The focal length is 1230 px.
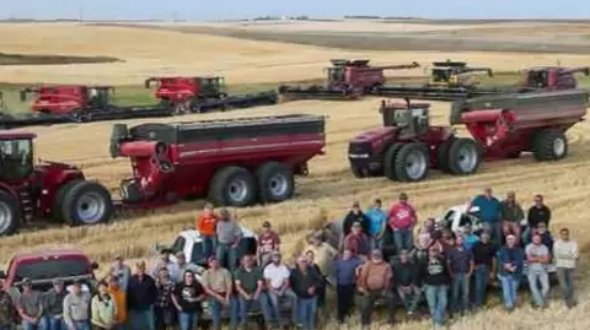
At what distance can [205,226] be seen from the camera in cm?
1696

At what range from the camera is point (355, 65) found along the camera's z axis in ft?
164

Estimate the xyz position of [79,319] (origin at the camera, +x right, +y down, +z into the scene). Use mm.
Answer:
(-2464, 1772, 13940)

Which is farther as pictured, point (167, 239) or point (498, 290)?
point (167, 239)

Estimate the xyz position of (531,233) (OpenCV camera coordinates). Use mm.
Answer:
(3209, 936, 16962)

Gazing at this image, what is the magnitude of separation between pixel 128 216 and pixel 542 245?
9.15 meters

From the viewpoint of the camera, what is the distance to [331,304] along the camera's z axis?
16383 millimetres

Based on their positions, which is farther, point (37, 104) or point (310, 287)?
point (37, 104)

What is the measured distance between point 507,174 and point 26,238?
471 inches

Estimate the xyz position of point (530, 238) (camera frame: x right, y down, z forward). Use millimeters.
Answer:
(3186, 1001, 16930)

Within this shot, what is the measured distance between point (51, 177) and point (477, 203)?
7.95 metres

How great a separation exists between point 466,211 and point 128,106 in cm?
2674

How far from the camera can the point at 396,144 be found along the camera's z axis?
27149 millimetres

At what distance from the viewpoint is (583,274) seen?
1795 cm

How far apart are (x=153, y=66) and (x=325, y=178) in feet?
151

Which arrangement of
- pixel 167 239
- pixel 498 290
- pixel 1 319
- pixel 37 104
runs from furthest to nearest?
pixel 37 104 → pixel 167 239 → pixel 498 290 → pixel 1 319

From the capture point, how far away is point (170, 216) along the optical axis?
2265cm

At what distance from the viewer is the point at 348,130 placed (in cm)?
3699

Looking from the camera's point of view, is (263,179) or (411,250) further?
(263,179)

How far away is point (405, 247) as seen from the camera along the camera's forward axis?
17.7 metres

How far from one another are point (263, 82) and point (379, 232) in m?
41.1

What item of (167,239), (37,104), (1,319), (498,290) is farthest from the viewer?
(37,104)

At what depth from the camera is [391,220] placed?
17.8 m
